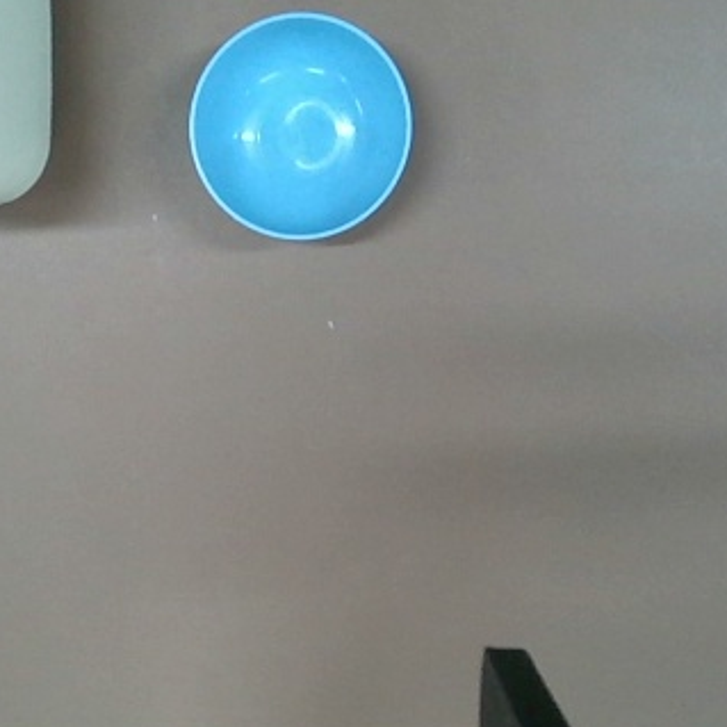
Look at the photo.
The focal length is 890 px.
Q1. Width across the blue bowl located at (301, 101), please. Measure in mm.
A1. Around 135 millimeters.

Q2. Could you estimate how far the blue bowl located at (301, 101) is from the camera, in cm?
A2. Around 56.5 centimeters.

